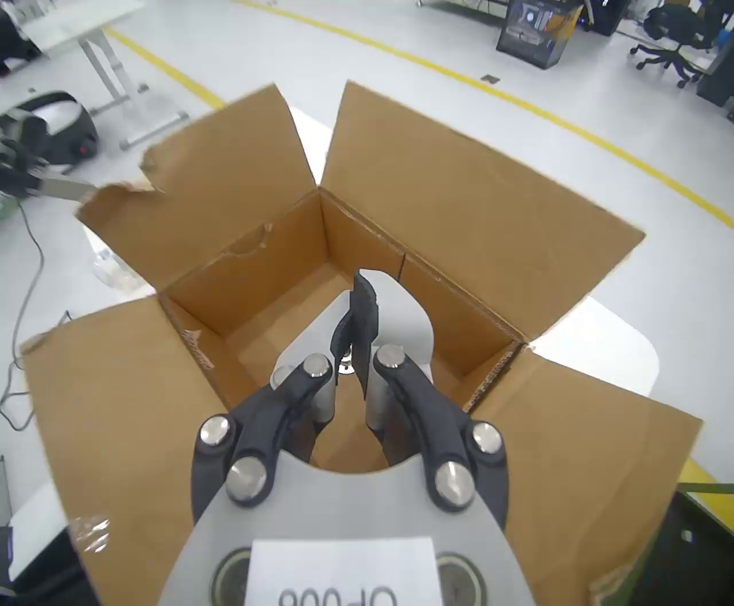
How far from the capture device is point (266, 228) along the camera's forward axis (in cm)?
34.4

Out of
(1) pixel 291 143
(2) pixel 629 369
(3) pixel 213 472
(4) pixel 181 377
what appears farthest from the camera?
(2) pixel 629 369

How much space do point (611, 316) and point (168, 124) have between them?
7.909ft

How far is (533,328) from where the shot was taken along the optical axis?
0.242 metres

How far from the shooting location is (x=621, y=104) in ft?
5.796

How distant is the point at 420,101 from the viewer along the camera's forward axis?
1.780 m

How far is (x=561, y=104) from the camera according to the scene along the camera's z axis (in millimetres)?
1754

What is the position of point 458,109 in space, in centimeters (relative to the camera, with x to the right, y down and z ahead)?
(66.2, -118.3, 173.5)

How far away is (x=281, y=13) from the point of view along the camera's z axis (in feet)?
8.666

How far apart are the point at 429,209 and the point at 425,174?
33mm

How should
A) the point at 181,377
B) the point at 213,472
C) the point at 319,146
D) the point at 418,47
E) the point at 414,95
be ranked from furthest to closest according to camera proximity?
the point at 418,47, the point at 414,95, the point at 319,146, the point at 181,377, the point at 213,472

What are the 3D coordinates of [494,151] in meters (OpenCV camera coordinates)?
(0.113, -0.115, 0.219)

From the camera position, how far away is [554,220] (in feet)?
0.682

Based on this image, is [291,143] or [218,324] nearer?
[291,143]

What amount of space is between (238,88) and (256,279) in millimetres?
2248

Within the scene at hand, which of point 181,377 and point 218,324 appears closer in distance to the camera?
point 181,377

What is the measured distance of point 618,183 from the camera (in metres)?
1.405

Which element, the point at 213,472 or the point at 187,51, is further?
the point at 187,51

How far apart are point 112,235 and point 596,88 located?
2975 mm

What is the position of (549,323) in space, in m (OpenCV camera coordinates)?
(0.168, 0.028, 0.232)

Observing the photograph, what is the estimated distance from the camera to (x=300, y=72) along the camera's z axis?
2.018 meters

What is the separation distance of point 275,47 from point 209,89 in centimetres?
76.1

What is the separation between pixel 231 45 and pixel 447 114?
207.7 centimetres
